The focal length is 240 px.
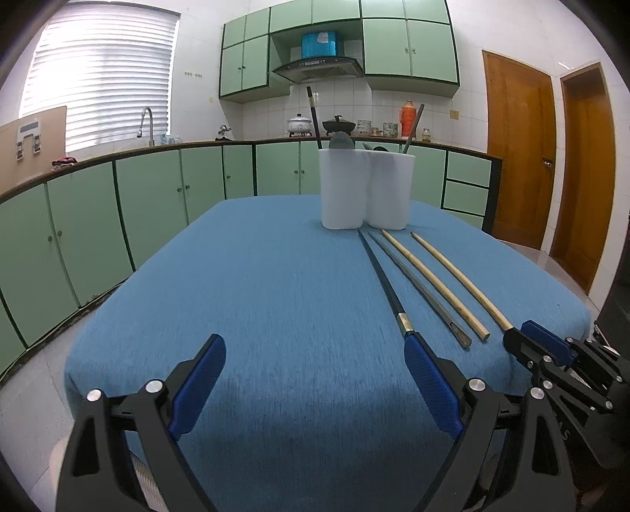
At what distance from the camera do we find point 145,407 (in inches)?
2.07

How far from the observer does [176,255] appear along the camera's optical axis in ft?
0.914

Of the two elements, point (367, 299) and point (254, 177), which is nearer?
point (367, 299)

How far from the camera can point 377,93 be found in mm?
1836

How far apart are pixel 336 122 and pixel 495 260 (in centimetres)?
196.0

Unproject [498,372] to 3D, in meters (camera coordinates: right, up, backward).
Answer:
(0.125, -0.071, -0.118)

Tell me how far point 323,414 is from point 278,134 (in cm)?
278.3

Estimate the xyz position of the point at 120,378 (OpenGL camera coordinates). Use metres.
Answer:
(-0.128, -0.073, -0.108)

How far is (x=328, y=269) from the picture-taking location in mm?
248

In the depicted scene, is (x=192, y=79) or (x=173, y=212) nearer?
(x=173, y=212)

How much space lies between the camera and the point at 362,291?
0.211 meters

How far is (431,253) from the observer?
0.946 feet

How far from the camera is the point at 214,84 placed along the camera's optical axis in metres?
1.837

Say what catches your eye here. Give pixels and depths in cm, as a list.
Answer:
- blue tablecloth [256, 295]: 20.3 cm
- black chopstick [382, 276]: 22.9 cm

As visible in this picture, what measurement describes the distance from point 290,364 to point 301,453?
58mm

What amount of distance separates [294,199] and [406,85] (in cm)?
192.4

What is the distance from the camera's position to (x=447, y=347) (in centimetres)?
14.6

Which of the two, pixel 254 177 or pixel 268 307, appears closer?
pixel 268 307
